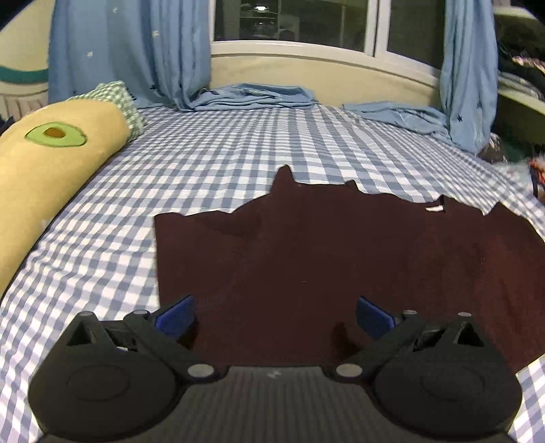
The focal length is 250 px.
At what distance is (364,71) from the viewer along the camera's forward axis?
3.194 feet

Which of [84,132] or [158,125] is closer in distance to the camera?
[84,132]

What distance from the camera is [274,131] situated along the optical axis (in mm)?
668

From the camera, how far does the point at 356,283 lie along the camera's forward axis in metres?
0.246

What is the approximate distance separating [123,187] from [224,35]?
1058 mm

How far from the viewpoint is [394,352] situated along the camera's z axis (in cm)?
6.7

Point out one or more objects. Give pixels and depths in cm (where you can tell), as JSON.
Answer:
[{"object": "dark maroon garment", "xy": [340, 252], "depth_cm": 27.6}, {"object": "long yellow avocado pillow", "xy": [51, 163]}, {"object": "blue-and-white checked bed sheet", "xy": [221, 157], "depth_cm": 50.9}]

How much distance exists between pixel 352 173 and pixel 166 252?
377mm

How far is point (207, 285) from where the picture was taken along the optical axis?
0.734 feet

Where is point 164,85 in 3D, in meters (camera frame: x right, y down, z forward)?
(-0.474, -0.643, 0.856)

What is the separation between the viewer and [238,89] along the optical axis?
0.963 metres

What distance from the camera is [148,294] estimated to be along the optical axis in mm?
233

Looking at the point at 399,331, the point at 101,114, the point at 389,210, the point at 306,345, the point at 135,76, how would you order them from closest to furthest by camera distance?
the point at 399,331 → the point at 306,345 → the point at 389,210 → the point at 101,114 → the point at 135,76

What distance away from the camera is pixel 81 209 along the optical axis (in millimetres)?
344

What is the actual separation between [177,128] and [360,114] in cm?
75.1

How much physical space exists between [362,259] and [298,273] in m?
0.081

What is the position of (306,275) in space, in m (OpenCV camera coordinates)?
(0.029, 0.038, 0.245)

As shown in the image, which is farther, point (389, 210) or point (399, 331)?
point (389, 210)
